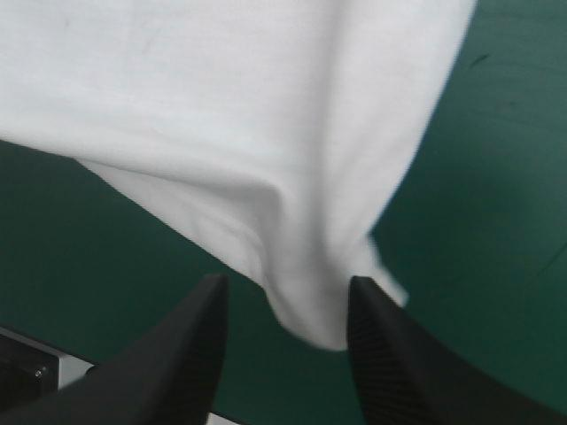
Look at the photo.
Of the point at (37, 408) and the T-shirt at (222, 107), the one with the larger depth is the T-shirt at (222, 107).
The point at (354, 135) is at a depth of 147 mm.
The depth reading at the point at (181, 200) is 173 mm.
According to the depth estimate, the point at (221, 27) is 151 mm from the camera.
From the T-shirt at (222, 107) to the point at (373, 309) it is 94 mm.
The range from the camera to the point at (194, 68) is 159 mm.
